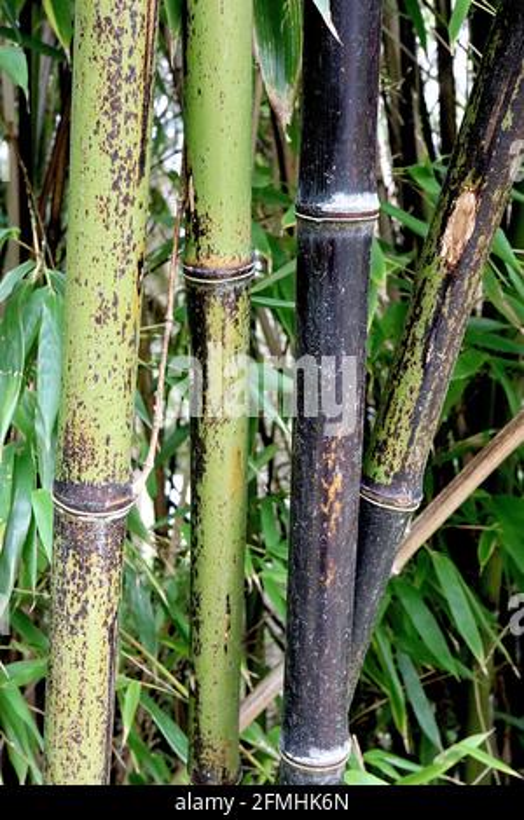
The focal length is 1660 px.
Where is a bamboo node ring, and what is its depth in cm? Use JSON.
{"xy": [93, 513], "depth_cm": 66.9}
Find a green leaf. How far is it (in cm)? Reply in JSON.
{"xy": [458, 604], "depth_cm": 95.9}
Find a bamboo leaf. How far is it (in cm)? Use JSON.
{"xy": [48, 382], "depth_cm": 75.7}
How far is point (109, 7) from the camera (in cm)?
62.3
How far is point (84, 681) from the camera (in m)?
0.691
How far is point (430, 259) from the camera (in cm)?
69.4
